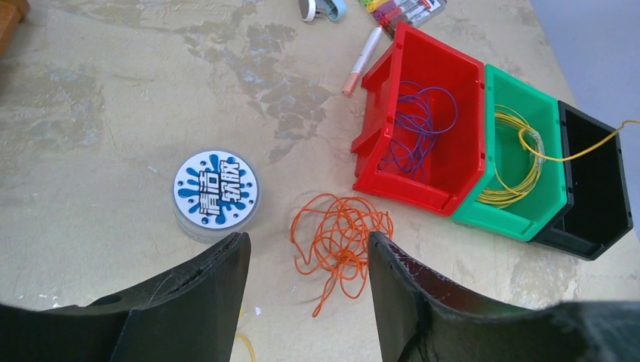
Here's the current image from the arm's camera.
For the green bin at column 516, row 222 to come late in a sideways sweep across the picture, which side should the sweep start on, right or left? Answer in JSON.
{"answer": "left"}
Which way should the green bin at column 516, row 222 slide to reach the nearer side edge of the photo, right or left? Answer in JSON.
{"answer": "right"}
